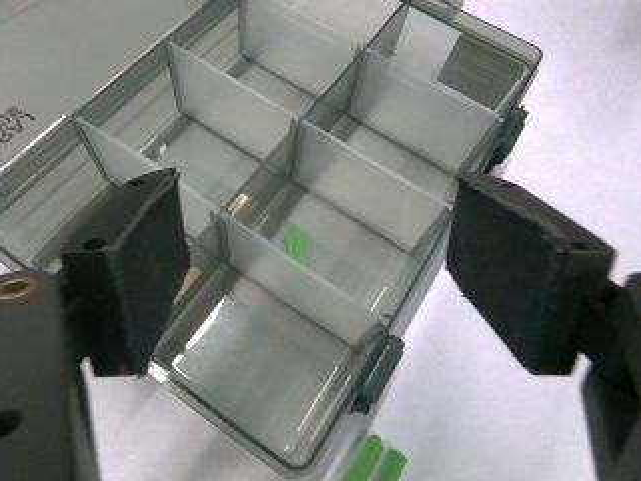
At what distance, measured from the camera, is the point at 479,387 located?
17.1cm

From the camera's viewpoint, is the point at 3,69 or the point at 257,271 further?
the point at 3,69

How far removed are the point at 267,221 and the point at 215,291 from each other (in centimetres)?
3.7

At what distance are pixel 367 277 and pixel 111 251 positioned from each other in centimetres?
12.6

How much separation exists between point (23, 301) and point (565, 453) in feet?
0.605

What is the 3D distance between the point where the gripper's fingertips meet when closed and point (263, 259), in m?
0.047

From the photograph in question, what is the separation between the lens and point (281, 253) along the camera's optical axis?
5.40 inches

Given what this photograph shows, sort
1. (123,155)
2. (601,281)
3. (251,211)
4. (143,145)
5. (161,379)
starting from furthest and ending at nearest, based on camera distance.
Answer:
(143,145), (251,211), (123,155), (161,379), (601,281)

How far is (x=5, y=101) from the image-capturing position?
7.47 inches

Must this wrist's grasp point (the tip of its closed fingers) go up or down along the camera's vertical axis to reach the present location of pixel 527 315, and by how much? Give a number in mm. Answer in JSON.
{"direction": "down", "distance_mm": 19}

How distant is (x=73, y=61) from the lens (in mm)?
205

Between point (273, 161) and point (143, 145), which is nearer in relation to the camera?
point (273, 161)

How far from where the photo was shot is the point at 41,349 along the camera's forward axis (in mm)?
57

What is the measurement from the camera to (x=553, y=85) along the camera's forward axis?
250mm

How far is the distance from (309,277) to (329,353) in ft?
0.144

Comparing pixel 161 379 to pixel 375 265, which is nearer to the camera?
pixel 161 379

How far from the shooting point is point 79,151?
0.184 metres

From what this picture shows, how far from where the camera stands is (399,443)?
0.518 ft

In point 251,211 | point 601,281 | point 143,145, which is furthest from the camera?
point 143,145

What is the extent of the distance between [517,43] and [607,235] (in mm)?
99

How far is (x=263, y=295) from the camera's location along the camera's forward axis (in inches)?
6.80

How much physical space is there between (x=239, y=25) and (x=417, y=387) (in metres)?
0.182

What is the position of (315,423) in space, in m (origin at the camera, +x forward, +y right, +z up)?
(0.156, -0.002, -0.066)

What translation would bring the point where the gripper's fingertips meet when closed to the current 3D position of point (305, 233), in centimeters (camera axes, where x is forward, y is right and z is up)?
(7.8, -0.4, -0.2)

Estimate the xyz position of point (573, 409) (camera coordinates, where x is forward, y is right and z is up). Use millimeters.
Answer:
(174, 98, -66)

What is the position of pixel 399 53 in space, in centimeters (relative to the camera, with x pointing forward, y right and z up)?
(22.9, 4.1, 9.8)

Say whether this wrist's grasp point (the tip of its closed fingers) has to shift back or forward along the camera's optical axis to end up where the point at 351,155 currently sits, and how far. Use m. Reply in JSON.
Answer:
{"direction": "forward", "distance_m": 0.051}
